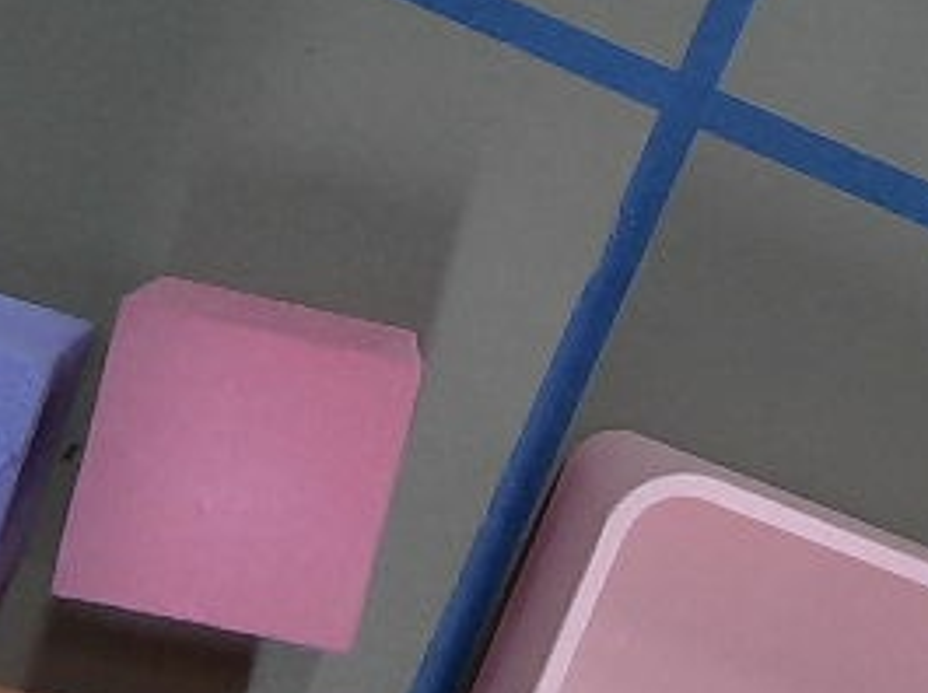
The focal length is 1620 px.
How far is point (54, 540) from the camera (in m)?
0.369
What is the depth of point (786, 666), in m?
0.386
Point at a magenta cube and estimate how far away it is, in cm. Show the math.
Position in the image: (253, 418)
Opposite edges: (91, 430), (391, 499)
Apparent size = √((391 - 91)² + (499 - 430)²) = 308 px
Real size ≈ 5.9 cm
Distance from the camera = focal length · real size / apparent size = 1620 · 5.9 / 308 = 31.0 cm
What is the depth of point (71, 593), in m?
0.313
